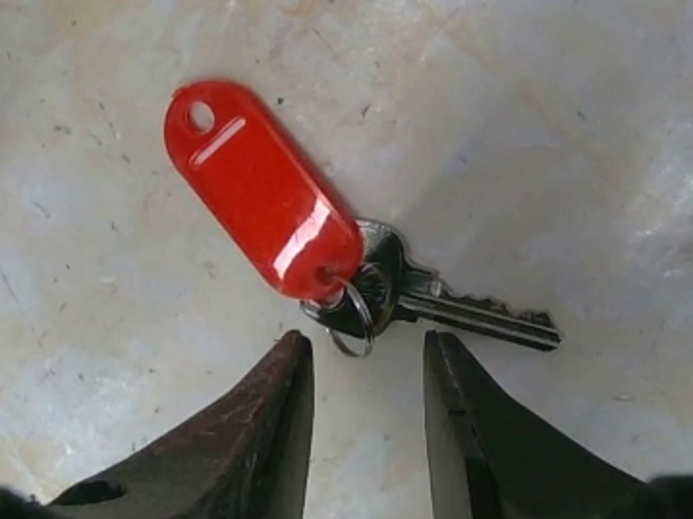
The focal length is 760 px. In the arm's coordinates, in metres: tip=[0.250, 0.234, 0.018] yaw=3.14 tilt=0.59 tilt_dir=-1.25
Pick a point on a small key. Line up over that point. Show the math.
Small key: at (398, 288)
Spot straight below the gripper: (377, 334)
Error right in the picture ≈ 0.004 m
Error up in the picture ≈ 0.010 m
Picture right, in the arm's axes = (cos(yaw), sin(yaw)) = (cos(3.14), sin(3.14)) = (-1.000, 0.002)
Picture up, in the arm's axes = (-sin(yaw), cos(yaw)) = (-0.002, -1.000)
Move = error right · picture right + error up · picture up = 0.004 · (-1.000, 0.002) + 0.010 · (-0.002, -1.000) = (-0.004, -0.010) m
New position = tip + move = (0.250, 0.234) + (-0.004, -0.010) = (0.246, 0.224) m
Length of the move = √((-0.004)² + (-0.010)²) = 0.011 m
Already lined up (within 0.02 m)? 0.011 < 0.02, so yes
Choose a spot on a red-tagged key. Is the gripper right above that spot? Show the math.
Red-tagged key: at (230, 149)
Spot straight below the gripper: (377, 334)
Error right in the picture ≈ -0.029 m
Error up in the picture ≈ 0.037 m
Picture right, in the arm's axes = (cos(yaw), sin(yaw)) = (cos(3.14), sin(3.14)) = (-1.000, 0.002)
Picture up, in the arm's axes = (-sin(yaw), cos(yaw)) = (-0.002, -1.000)
Move = error right · picture right + error up · picture up = -0.029 · (-1.000, 0.002) + 0.037 · (-0.002, -1.000) = (0.029, -0.037) m
New position = tip + move = (0.250, 0.234) + (0.029, -0.037) = (0.279, 0.197) m
Length of the move = √(0.029² + (-0.037)²) = 0.047 m
Lined up (within 0.02 m)? 0.047 ≥ 0.02, so no
